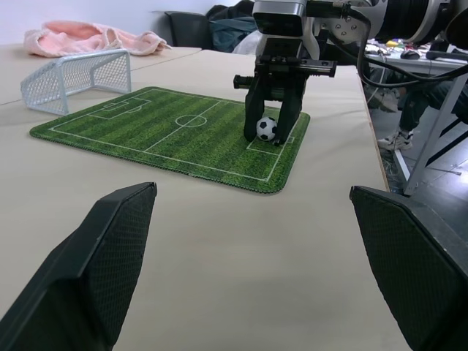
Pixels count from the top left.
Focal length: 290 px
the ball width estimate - 18 mm.
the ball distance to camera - 263 mm.
